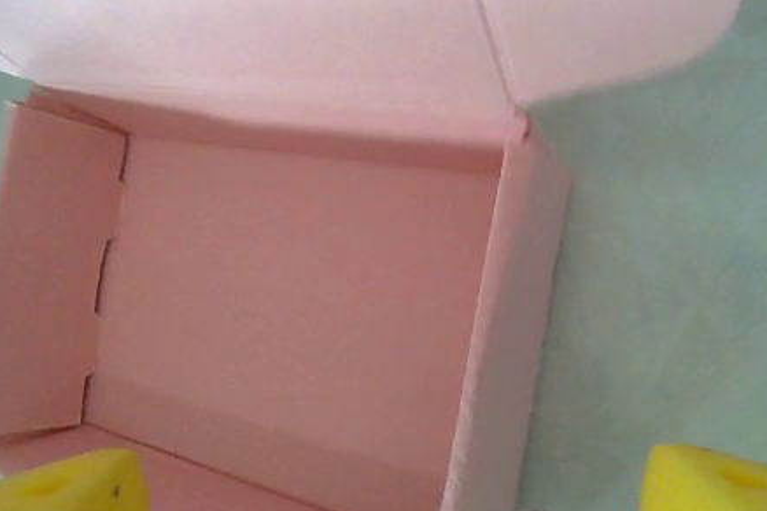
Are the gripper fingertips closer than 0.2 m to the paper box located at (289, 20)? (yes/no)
Yes

